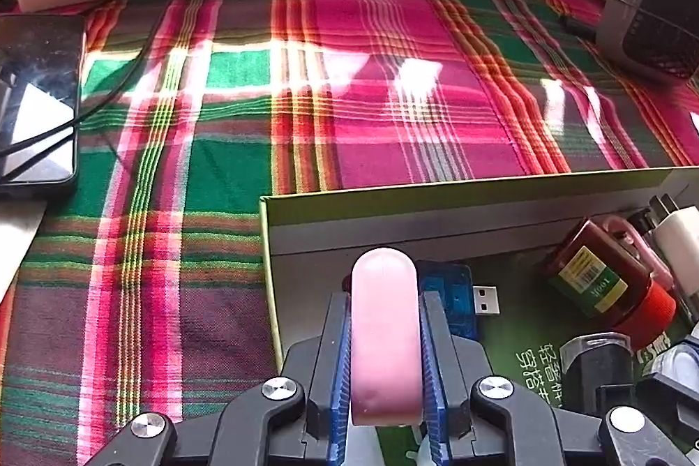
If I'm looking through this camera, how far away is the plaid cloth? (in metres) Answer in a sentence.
The distance from the camera to the plaid cloth is 0.251 m.
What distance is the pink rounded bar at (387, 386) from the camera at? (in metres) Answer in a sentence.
From the viewpoint of this photo, the pink rounded bar at (387, 386) is 0.096 m away.
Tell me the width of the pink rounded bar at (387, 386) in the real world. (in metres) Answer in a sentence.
The width across the pink rounded bar at (387, 386) works out to 0.017 m.
